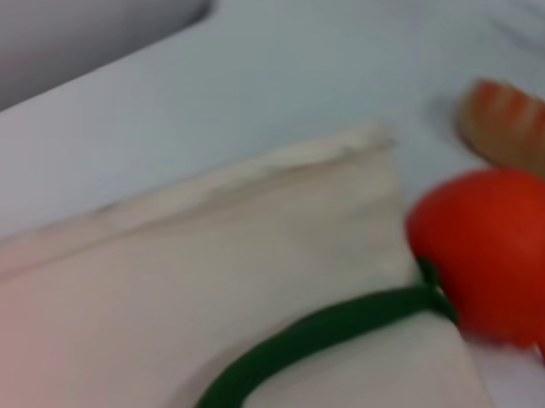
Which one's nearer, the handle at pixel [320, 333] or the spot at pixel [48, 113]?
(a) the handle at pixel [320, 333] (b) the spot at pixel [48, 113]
a
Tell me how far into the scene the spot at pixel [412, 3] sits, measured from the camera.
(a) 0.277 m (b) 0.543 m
b
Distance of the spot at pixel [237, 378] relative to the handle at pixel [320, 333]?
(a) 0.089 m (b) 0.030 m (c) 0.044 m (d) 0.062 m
c
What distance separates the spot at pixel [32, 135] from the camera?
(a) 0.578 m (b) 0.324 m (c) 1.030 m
b
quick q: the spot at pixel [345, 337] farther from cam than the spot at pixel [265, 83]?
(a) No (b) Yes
a
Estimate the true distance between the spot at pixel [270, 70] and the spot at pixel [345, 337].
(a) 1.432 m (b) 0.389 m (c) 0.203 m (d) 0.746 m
c
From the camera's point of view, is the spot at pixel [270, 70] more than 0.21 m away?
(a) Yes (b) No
a
